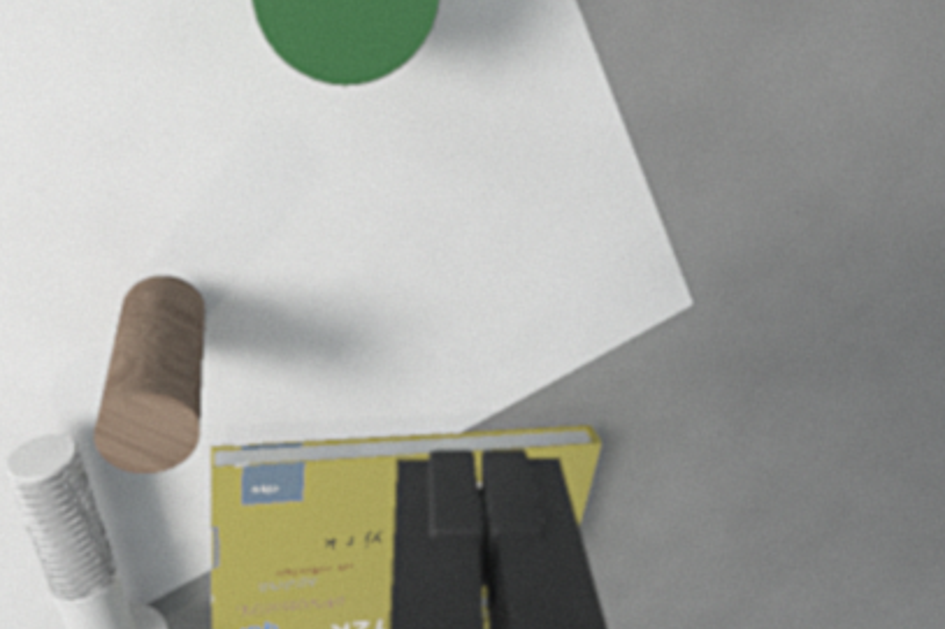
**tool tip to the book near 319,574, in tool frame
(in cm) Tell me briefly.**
Move 4.7 centimetres left, 11.1 centimetres down and 10.2 centimetres forward.

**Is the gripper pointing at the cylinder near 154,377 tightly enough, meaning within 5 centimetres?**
no

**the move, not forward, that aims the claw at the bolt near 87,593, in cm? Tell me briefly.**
Roughly 11.2 centimetres left and 8.7 centimetres down.

